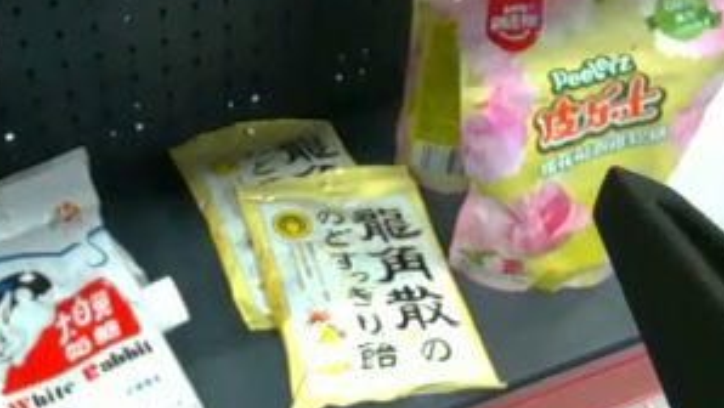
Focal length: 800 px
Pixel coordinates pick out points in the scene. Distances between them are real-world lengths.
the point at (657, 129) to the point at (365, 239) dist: 19 centimeters.
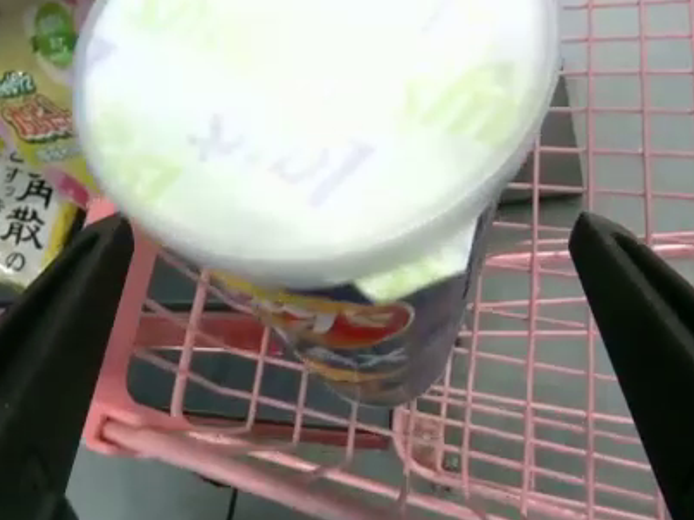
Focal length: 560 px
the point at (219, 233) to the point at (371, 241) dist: 2 centimeters.
